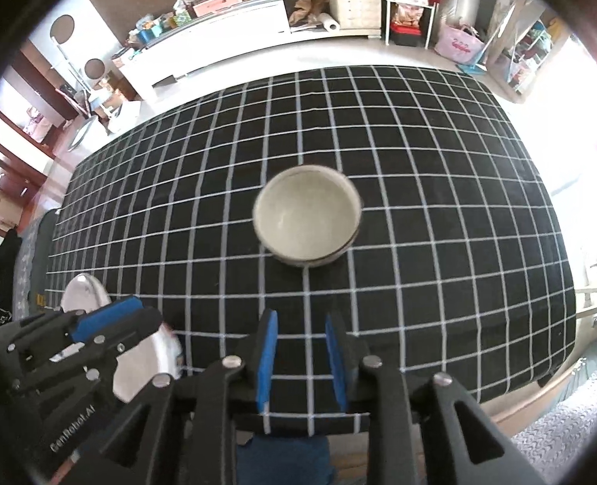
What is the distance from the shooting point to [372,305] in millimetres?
244

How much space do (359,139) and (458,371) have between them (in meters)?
0.334

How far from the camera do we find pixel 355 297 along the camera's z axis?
0.819ft

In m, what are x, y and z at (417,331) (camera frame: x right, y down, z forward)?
(0.132, 0.097, 0.226)

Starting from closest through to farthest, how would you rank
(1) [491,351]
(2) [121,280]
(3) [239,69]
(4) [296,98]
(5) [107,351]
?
(5) [107,351], (1) [491,351], (2) [121,280], (4) [296,98], (3) [239,69]

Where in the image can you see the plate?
[83,299]

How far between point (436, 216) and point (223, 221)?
278 millimetres

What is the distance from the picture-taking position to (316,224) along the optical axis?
0.260 meters

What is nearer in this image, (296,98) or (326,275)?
(326,275)

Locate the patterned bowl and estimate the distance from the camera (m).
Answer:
[306,221], 0.265 m

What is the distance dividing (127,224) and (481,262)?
55.1 cm

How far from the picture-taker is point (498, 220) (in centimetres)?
24.4

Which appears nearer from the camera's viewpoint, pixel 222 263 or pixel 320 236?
pixel 320 236

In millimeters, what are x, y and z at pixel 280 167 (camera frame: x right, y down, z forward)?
(-24, -104, 317)

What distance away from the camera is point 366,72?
36.5 cm

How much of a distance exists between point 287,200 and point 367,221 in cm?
9.8

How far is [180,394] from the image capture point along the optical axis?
0.203ft

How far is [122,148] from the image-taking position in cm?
42.4

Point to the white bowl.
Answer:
(153, 360)

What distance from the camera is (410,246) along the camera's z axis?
25.7 centimetres
